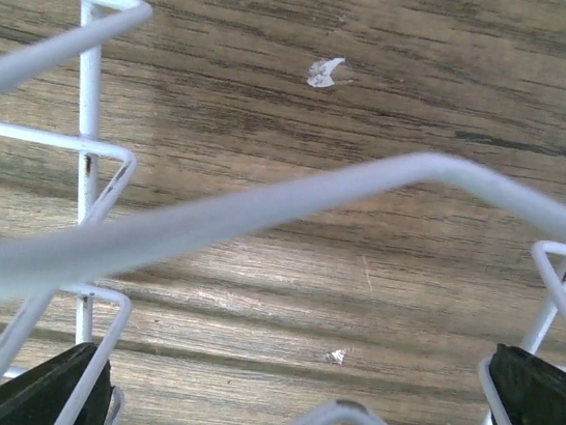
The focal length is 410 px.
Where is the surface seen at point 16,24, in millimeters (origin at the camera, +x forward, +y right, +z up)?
(97, -63, 44)

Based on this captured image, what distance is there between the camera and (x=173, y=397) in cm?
13.5

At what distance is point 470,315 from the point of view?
0.122 metres

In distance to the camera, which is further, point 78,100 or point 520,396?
point 78,100

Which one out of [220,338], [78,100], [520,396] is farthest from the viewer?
[220,338]

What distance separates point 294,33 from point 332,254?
0.059 m

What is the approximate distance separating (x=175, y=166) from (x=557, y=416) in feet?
0.323

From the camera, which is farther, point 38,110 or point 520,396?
point 38,110

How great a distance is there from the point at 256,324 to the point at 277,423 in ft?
0.134

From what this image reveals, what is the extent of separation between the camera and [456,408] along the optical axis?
13.5cm

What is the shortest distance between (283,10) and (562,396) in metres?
0.096

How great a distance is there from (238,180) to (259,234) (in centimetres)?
1.7

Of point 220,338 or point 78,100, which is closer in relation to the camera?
point 78,100

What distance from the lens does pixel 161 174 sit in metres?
0.109

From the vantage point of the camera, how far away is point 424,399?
0.134 m

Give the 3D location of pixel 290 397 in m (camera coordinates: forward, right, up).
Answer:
(0.134, 0.003, -0.062)

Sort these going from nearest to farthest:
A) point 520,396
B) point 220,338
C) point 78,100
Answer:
point 520,396 < point 78,100 < point 220,338

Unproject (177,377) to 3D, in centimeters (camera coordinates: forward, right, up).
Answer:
(13.2, -3.5, -5.4)

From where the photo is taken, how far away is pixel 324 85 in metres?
0.100

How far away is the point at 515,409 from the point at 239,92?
9.4 cm

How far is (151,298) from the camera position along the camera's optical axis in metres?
0.122

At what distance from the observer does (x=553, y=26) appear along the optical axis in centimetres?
9.5

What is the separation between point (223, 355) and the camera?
12.9cm
